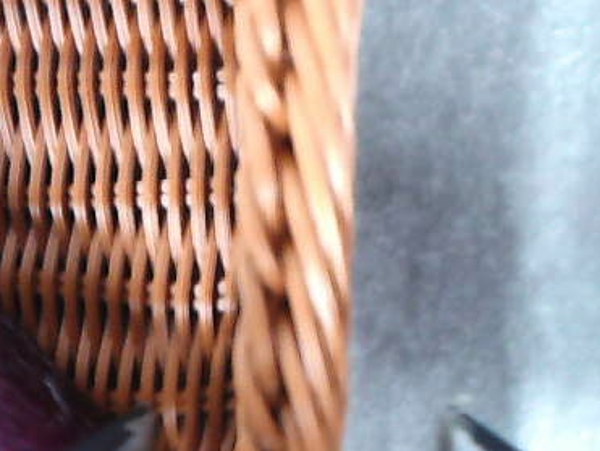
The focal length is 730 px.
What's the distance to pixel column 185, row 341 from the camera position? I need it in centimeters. 14.3
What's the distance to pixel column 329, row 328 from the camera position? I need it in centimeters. 9.1
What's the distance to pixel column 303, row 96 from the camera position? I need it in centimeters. 9.3
